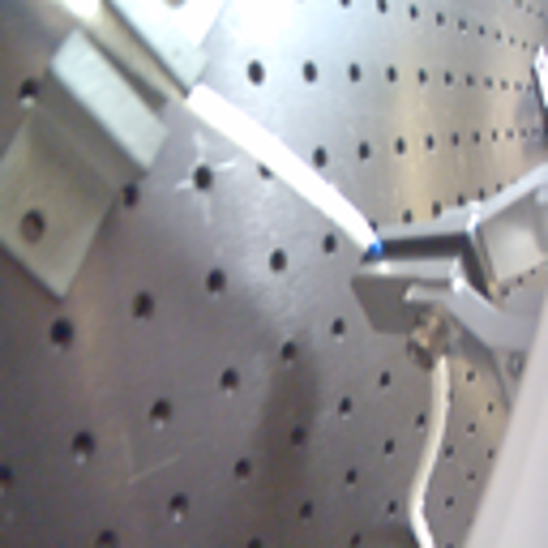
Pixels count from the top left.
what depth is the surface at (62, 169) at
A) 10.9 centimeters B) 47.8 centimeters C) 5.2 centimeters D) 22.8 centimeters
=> A
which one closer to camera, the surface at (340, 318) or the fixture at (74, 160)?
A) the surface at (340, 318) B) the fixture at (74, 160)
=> B
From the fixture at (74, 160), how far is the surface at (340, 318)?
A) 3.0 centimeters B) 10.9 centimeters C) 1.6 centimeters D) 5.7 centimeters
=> B
